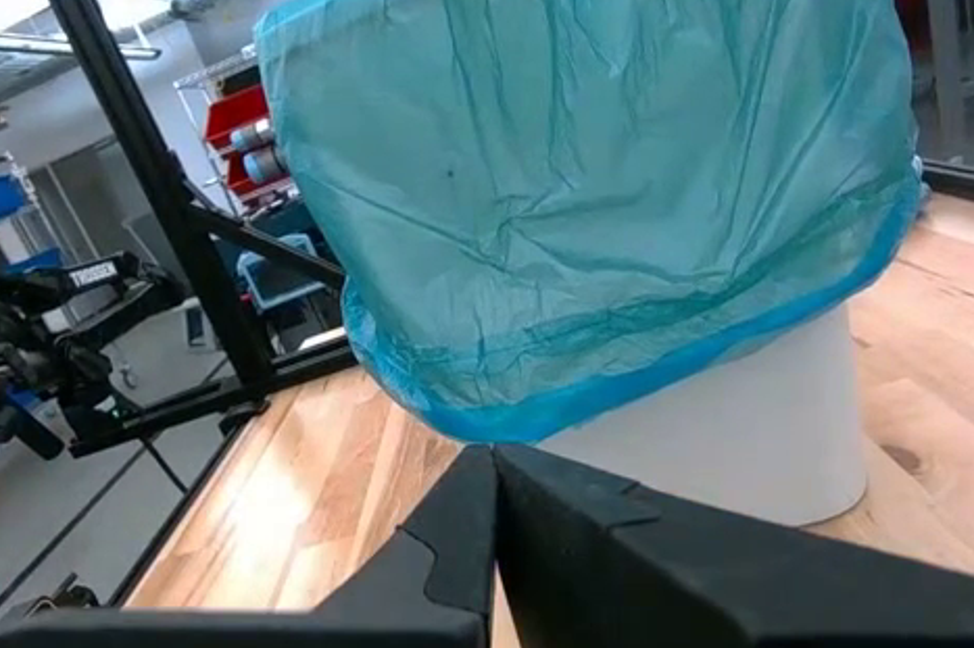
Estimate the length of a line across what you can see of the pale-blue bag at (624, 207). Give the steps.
Actual size: about 23.9 cm
Opposite edges: (309, 207), (916, 207)
Size in the image = 916 - 309 = 607 px
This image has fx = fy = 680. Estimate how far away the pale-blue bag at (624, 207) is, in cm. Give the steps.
Depth = focal length * actual size / size in the image = 680 * 23.9 / 607 = 26.8 cm
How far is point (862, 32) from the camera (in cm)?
23.8
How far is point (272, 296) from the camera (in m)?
2.74
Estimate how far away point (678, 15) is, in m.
0.23
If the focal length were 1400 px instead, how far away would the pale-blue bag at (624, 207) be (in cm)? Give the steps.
Depth = focal length * actual size / size in the image = 1400 * 23.9 / 607 = 55.1 cm
